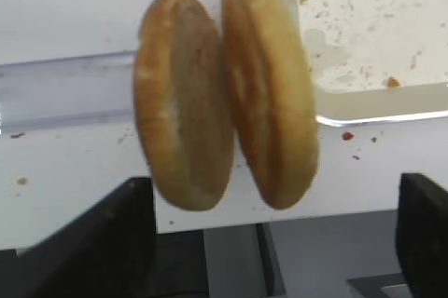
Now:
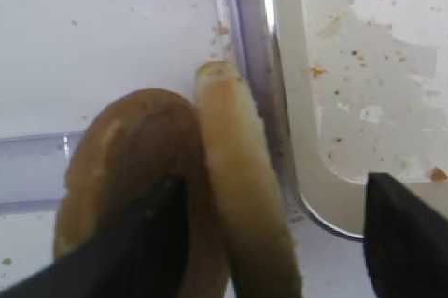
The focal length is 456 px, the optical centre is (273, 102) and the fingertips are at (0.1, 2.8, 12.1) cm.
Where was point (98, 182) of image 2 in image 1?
[168, 31]
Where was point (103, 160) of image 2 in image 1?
[169, 17]
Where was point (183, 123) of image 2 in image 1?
[203, 26]
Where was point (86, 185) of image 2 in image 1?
[159, 31]
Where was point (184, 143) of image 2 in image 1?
[205, 43]
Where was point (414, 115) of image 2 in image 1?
[375, 34]
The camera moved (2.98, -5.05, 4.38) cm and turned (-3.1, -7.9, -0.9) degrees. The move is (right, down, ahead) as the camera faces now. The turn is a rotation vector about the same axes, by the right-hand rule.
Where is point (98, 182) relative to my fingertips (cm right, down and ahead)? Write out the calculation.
Same point in image 1: (168, 31)
Lens distortion: small
With the camera's turn undone = (168, 31) rotated by (3.1, 7.9, 0.9) degrees = (233, 6)
Parallax in y = 6 - 182 = -176 px
Pixels from centre = 6 - 102 = -96 px
Depth = (focal length * move down - pixels from centre * move ahead) / parallax = (456 * (-5.05) - (-96) * 4.38) / (-176) = (-2302.8 - (-420.48)) / (-176) = -1882.32 / (-176) = 10.7 cm
Right of the camera = (x - centre x) * depth / focal length = (98 - 273) * 10.7 / 456 = -4.1 cm
Down from the camera = (y - centre y) * depth / focal length = (182 - 102) * 10.7 / 456 = 1.9 cm
From the fingertips = (right, down, depth) - fingertips = (-4.1, 1.9, 10.7) - (0.1, 2.8, 12.1) = (-4.2, -0.9, -1.4) cm
Between the fingers? maybe
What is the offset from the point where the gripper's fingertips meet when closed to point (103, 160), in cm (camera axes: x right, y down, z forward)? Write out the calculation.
Same point in image 1: (169, 17)
Lens distortion: small
With the camera's turn undone = (169, 17) rotated by (3.1, 7.9, 0.9) degrees = (234, -8)
Parallax in y = -8 - 160 = -168 px
Pixels from centre = -8 - 102 = -110 px
Depth = (focal length * move down - pixels from centre * move ahead) / parallax = (456 * (-5.05) - (-110) * 4.38) / (-168) = (-2302.8 - (-481.8)) / (-168) = -1821 / (-168) = 10.8 cm
Right of the camera = (x - centre x) * depth / focal length = (103 - 273) * 10.8 / 456 = -4.0 cm
Down from the camera = (y - centre y) * depth / focal length = (160 - 102) * 10.8 / 456 = 1.4 cm
From the fingertips = (right, down, depth) - fingertips = (-4.0, 1.4, 10.8) - (0.1, 2.8, 12.1) = (-4.1, -1.4, -1.3) cm
Between the fingers? no
